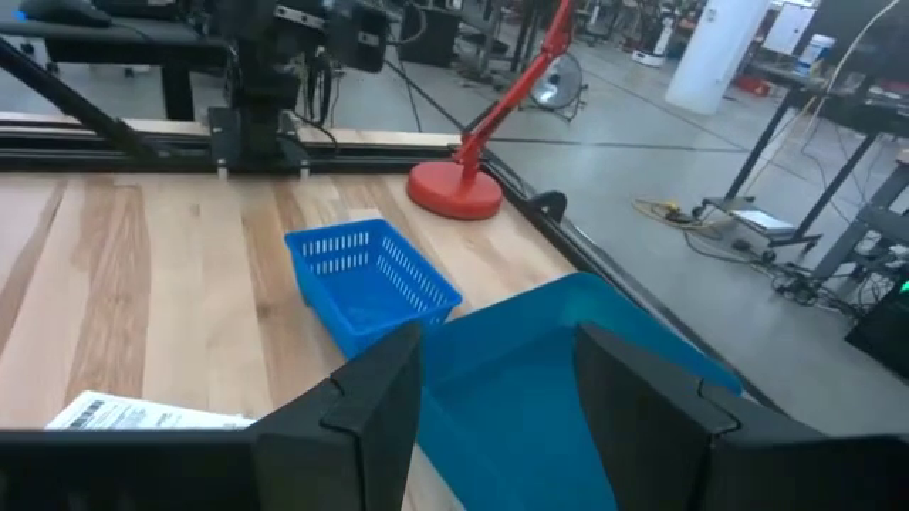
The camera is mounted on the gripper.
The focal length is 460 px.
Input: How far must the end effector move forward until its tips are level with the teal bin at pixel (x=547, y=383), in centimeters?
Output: ~27.5 centimeters
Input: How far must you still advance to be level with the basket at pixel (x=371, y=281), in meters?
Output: ~0.368 meters
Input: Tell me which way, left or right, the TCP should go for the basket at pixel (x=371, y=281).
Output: Left
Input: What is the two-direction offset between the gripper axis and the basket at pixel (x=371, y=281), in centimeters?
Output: Left by 10.4 centimeters and down by 14.6 centimeters
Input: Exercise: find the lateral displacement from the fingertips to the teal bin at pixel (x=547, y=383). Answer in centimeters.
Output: Right by 7.6 centimeters
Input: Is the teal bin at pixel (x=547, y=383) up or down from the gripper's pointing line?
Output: Down
